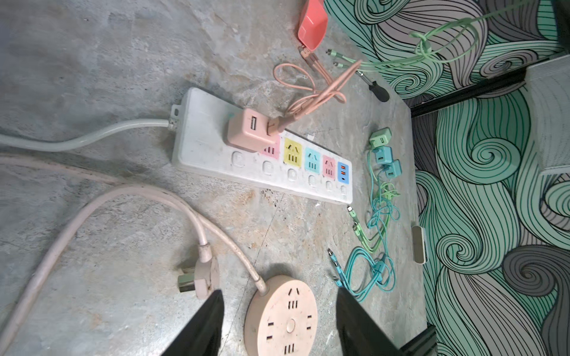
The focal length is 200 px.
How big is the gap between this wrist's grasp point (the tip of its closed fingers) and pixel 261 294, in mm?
167

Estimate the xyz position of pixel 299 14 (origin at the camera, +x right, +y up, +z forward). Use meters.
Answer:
(0.035, 0.304, 0.383)

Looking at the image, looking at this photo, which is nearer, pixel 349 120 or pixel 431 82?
pixel 349 120

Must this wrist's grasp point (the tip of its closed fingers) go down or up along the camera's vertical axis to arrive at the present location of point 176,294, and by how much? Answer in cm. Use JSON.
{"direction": "down", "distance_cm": 5.2}

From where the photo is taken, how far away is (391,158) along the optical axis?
520 mm

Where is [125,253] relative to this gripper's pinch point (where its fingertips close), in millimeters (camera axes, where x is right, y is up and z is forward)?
(-136, -7, 82)

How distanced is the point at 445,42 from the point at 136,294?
0.829m

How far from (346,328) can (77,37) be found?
0.924 feet

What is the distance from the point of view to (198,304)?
0.209m

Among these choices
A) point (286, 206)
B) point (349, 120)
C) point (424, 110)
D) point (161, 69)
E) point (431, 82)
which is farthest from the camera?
point (424, 110)

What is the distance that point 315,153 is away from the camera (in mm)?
317

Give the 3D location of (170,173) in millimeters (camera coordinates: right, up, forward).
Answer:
(-114, 9, 207)

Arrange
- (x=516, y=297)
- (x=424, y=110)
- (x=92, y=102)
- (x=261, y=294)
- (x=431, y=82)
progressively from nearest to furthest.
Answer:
(x=92, y=102)
(x=261, y=294)
(x=516, y=297)
(x=431, y=82)
(x=424, y=110)

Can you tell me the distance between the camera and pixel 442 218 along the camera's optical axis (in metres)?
0.696

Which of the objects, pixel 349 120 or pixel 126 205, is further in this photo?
pixel 349 120

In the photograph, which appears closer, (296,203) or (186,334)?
(186,334)

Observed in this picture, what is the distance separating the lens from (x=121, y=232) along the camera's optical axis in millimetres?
176

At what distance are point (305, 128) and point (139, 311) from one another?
316 mm

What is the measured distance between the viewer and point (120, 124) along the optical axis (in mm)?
172

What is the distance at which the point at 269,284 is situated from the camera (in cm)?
25.3

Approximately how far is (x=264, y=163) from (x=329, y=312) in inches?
10.46

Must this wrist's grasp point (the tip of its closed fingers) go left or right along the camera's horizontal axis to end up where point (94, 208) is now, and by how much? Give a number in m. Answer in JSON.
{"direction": "left", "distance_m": 0.142}

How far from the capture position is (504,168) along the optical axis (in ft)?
1.983

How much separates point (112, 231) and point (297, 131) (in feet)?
0.885

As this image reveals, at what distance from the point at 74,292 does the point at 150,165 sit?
0.109 m

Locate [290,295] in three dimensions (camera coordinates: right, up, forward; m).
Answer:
(0.012, -0.133, 0.253)

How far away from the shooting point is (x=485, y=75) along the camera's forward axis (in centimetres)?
63.8
